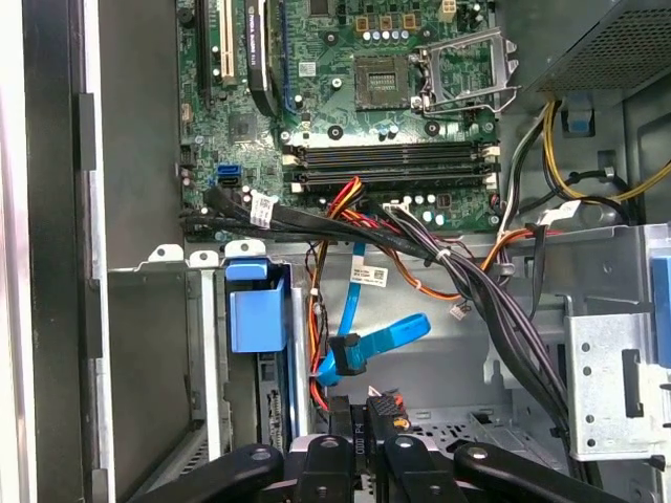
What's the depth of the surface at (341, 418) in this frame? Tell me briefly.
Close to 6in.
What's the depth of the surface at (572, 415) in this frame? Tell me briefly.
Close to 7in.
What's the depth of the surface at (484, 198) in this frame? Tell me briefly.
Close to 13in.
